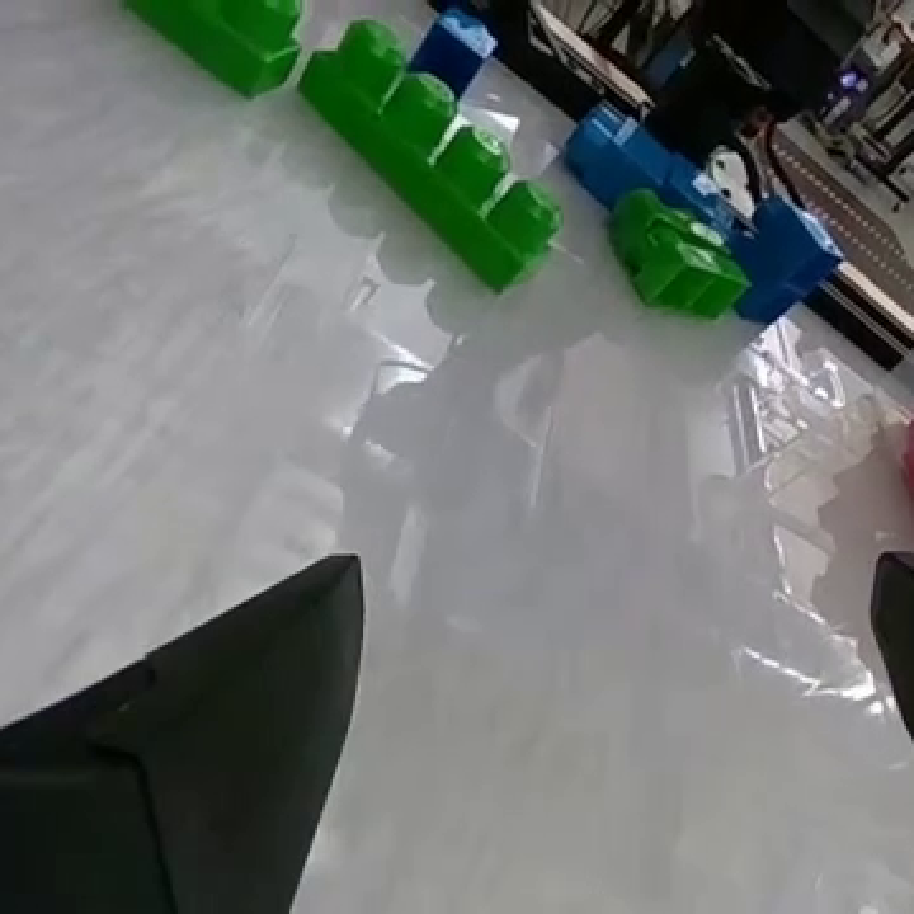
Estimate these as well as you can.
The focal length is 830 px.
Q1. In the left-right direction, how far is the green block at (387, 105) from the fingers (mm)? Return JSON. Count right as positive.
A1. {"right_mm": -75}

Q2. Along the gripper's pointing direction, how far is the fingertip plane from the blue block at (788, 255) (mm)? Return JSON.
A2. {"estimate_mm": 410}

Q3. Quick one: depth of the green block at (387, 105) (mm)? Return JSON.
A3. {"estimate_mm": 348}

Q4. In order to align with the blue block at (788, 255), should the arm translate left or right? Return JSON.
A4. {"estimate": "right"}

